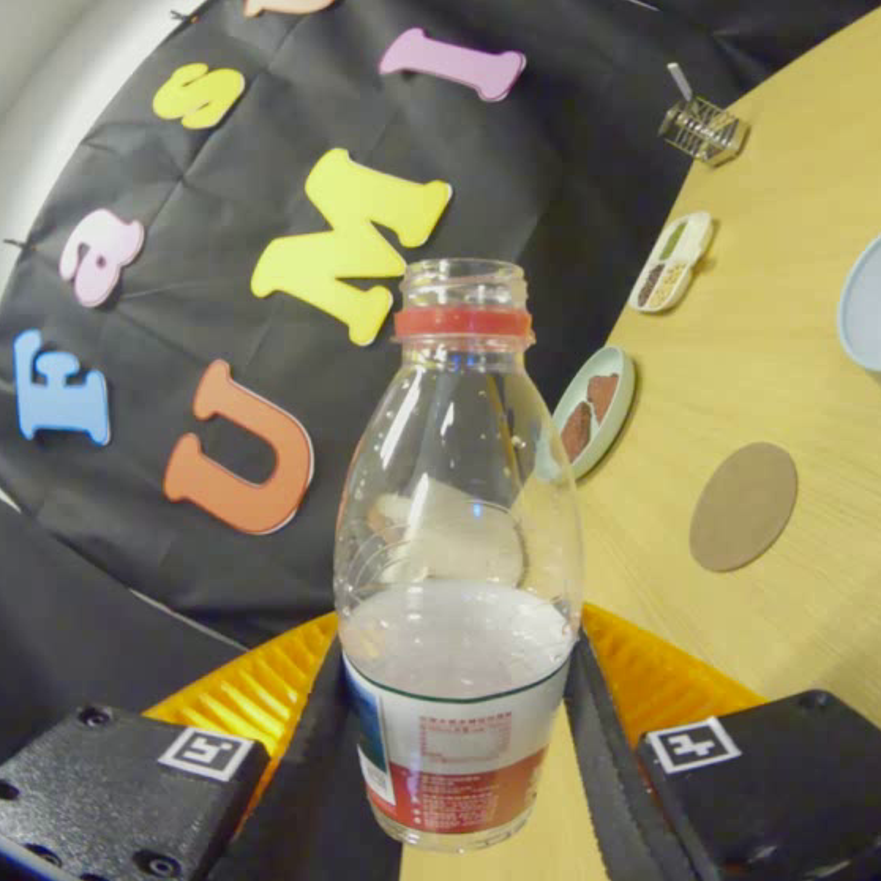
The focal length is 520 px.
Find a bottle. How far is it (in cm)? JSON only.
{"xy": [460, 537], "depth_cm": 9.6}
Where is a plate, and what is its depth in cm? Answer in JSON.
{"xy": [607, 363], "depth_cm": 64.1}
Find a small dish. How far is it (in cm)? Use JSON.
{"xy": [684, 237], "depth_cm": 58.5}
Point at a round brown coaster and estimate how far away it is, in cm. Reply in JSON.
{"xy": [755, 482], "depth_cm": 29.7}
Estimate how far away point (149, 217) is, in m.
0.876
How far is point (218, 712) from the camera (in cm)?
8.2
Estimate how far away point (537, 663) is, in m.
0.096
